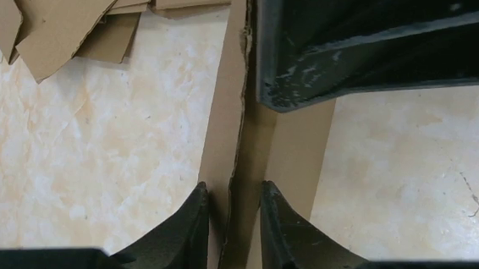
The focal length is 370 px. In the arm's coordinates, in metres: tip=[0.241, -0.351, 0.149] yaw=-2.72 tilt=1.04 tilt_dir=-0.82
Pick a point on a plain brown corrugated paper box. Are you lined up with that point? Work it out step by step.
Plain brown corrugated paper box: at (265, 145)
Where the gripper would land if lowered straight down: (237, 189)
Error right in the image: about 0.012 m
Error up in the image: about 0.018 m
Image right, in the arm's axes = (cos(yaw), sin(yaw)) = (cos(-2.72), sin(-2.72)) = (-0.912, -0.409)
Image up, in the arm's axes = (-sin(yaw), cos(yaw)) = (0.409, -0.912)
Move = error right * image right + error up * image up = 0.012 * (-0.912, -0.409) + 0.018 * (0.409, -0.912) = (-0.004, -0.021) m
Goal = tip + move = (0.241, -0.351) + (-0.004, -0.021) = (0.237, -0.372) m
Distance to move = sqrt((-0.004)^2 + (-0.021)^2) = 0.021 m
Lined up (within 0.02 m)? 0.021 >= 0.02, so no
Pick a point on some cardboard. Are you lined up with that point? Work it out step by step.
Cardboard: at (1, 13)
Where the gripper would land if lowered straight down: (237, 189)
Error right in the image: about -0.317 m
Error up in the image: about 0.172 m
Image right, in the arm's axes = (cos(yaw), sin(yaw)) = (cos(-2.72), sin(-2.72)) = (-0.912, -0.409)
Image up, in the arm's axes = (-sin(yaw), cos(yaw)) = (0.409, -0.912)
Move = error right * image right + error up * image up = -0.317 * (-0.912, -0.409) + 0.172 * (0.409, -0.912) = (0.359, -0.027) m
Goal = tip + move = (0.241, -0.351) + (0.359, -0.027) = (0.600, -0.378) m
Distance to move = sqrt(0.359^2 + (-0.027)^2) = 0.360 m
Lined up (within 0.02 m)? 0.360 >= 0.02, so no
